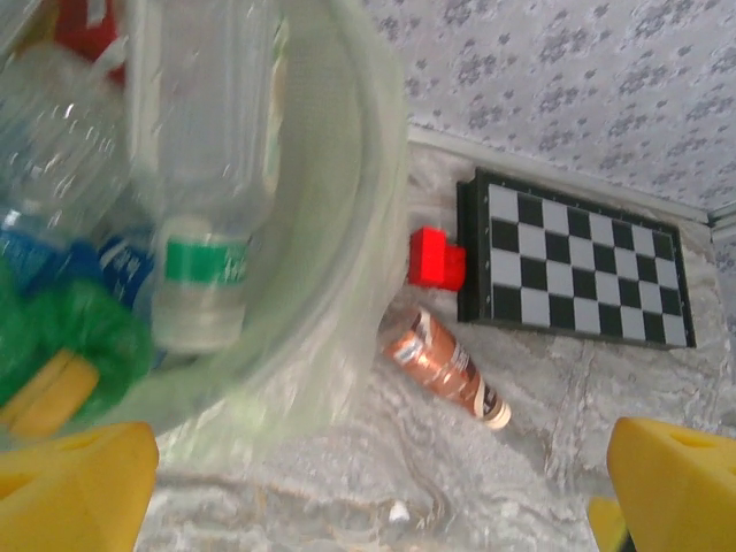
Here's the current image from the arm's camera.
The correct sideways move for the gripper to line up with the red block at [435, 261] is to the right.
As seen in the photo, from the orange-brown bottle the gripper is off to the left.
